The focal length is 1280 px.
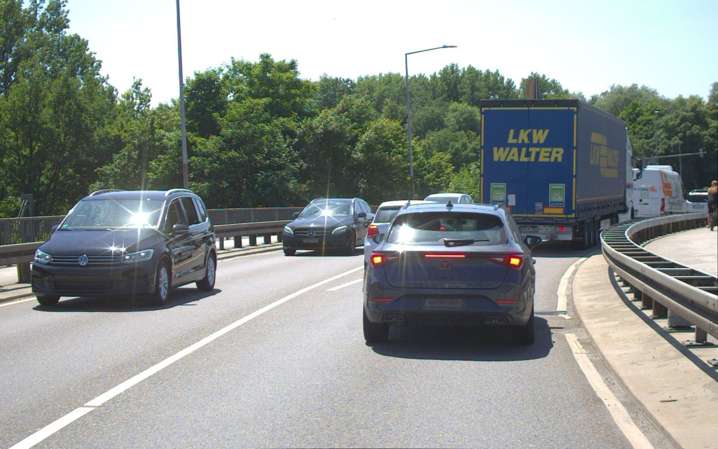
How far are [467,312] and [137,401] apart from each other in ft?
11.6

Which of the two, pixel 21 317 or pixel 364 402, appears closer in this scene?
pixel 364 402

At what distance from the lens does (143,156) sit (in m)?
67.6

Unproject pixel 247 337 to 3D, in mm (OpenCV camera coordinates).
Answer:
(-1199, 1284, 14062)

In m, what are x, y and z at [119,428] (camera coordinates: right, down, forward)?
(-1.58, 1.38, 8.56)

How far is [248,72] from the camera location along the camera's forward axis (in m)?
69.0

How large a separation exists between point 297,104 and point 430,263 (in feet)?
187

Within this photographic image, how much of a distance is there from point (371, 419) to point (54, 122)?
64187 mm

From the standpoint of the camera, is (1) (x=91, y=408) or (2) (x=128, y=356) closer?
(1) (x=91, y=408)

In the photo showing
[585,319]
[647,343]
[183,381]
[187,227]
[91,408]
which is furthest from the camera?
[187,227]

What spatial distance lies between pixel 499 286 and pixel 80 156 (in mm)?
62799

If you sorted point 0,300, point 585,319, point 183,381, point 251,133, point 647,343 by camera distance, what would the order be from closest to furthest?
point 183,381 < point 647,343 < point 585,319 < point 0,300 < point 251,133

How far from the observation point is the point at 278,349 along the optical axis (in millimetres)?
12989

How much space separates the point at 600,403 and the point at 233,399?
2762mm

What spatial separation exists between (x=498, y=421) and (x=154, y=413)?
2.44m

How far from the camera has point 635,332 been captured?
44.0 ft

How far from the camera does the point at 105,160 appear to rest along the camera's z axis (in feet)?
237

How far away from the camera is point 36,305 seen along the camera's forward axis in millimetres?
18306

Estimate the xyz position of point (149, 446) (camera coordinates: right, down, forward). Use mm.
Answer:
(-1286, 1401, 7966)

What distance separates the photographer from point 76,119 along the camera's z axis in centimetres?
7377

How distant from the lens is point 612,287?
1994 centimetres

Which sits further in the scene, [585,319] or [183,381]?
[585,319]

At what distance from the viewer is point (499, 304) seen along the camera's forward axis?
11.9 m
